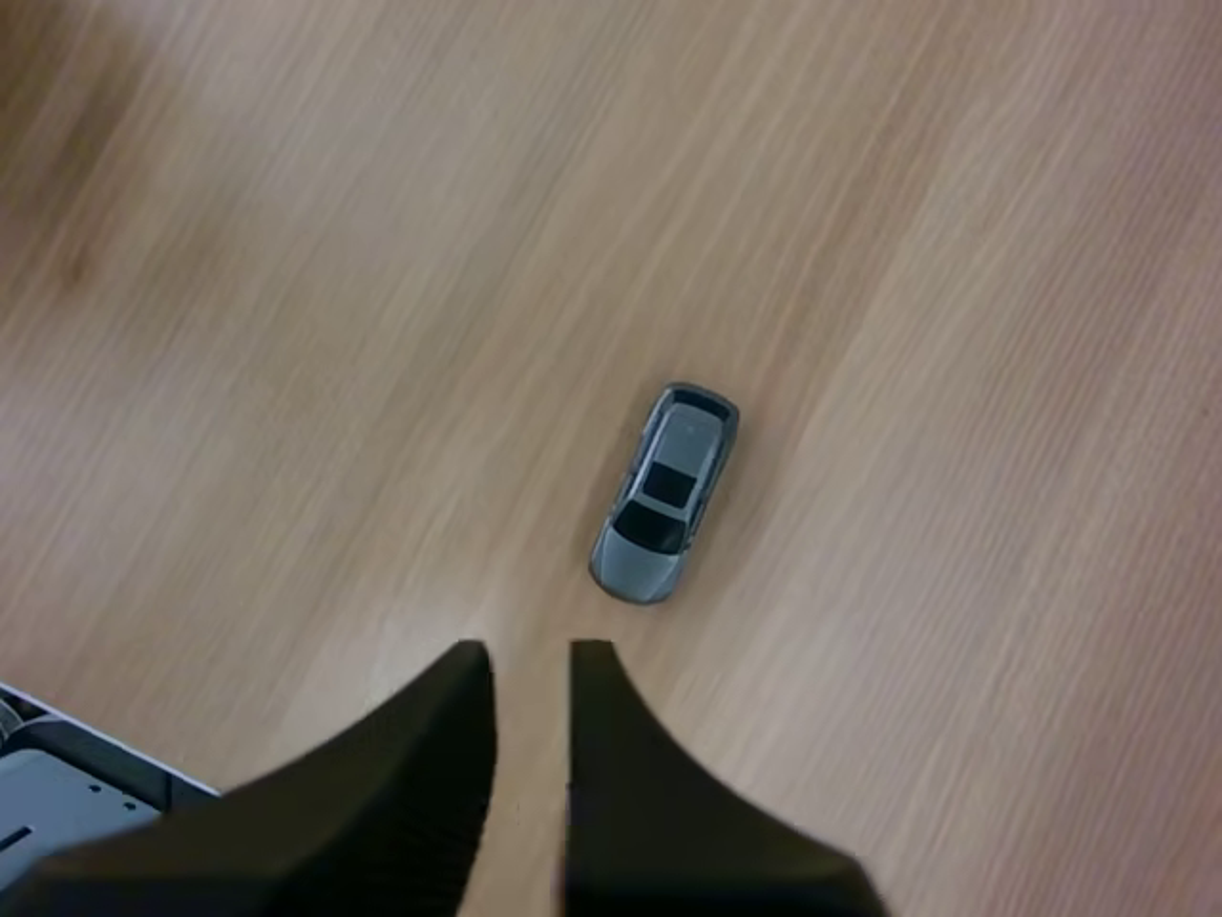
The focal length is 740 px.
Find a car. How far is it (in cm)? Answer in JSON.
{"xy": [646, 533], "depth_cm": 22.4}
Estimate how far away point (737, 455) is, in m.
0.244
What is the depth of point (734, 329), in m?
0.246
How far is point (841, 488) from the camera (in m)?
0.245
